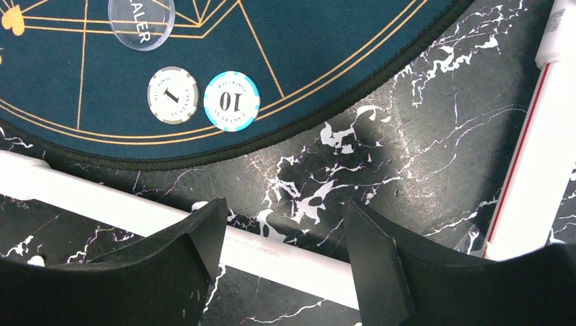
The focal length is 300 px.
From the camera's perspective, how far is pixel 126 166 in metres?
0.23

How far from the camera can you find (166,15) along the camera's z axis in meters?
0.20

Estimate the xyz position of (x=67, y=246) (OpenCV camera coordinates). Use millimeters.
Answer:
(-193, 71, 254)

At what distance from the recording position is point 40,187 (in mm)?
220

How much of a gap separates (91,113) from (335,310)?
0.775 ft

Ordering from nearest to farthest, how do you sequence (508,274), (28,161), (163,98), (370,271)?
(508,274), (370,271), (163,98), (28,161)

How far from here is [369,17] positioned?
0.582ft

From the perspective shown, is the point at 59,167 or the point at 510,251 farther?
the point at 59,167

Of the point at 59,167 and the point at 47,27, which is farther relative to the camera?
the point at 59,167

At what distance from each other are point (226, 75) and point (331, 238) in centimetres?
13.3

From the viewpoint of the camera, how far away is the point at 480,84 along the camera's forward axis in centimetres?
17.3

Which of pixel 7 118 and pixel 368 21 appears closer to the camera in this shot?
pixel 368 21

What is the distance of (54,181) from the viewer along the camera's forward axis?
22.1 centimetres

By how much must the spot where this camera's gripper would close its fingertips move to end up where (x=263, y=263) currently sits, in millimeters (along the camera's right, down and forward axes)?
(-14, 44, 39)

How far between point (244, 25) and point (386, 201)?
149mm

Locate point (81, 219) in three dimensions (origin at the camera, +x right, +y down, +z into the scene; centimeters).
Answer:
(-17.5, 4.5, 24.7)

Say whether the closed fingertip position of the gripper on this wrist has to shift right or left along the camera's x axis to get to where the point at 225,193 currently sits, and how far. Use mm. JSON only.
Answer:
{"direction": "left", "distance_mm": 45}

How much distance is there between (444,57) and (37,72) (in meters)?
0.30

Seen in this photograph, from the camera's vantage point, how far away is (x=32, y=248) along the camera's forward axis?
0.861ft

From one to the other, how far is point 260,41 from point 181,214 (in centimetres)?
13.0

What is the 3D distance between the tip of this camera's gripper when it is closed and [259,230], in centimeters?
7.4

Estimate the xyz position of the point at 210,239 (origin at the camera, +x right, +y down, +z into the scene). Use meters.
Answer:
(-0.031, 0.030, 0.119)

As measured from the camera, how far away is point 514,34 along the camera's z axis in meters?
0.17

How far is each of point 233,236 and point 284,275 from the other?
42 millimetres

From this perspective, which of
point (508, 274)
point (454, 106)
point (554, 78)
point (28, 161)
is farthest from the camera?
point (28, 161)

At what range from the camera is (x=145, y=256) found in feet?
0.25

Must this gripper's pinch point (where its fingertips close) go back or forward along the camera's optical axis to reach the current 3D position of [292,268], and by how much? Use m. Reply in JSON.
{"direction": "forward", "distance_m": 0.037}
